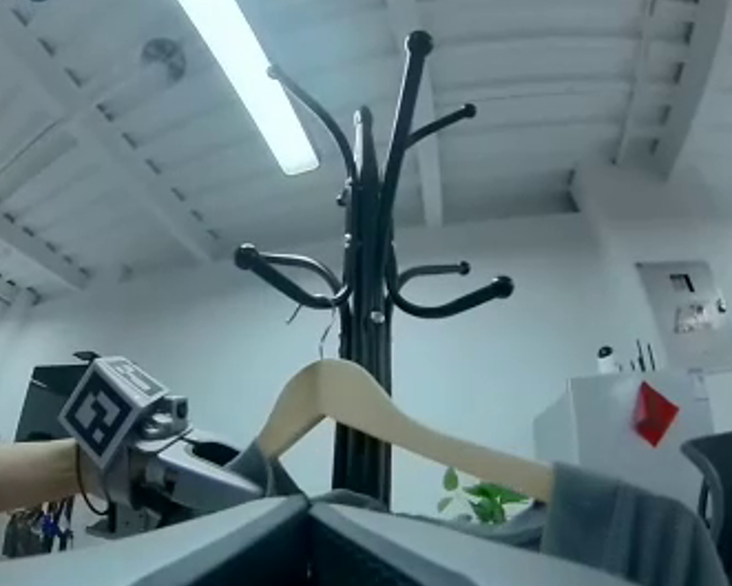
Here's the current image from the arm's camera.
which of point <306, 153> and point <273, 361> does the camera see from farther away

Point <273, 361>.

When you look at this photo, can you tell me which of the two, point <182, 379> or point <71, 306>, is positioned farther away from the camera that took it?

Point <71, 306>.

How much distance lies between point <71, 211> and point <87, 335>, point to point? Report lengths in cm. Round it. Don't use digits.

One hundred eleven centimetres.

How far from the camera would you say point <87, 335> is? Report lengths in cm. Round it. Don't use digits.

Two hundred thirty-three centimetres.

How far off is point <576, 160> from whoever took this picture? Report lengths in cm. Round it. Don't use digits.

One hundred eighty-nine centimetres.

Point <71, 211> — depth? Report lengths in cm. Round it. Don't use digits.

Two hundred seven centimetres.

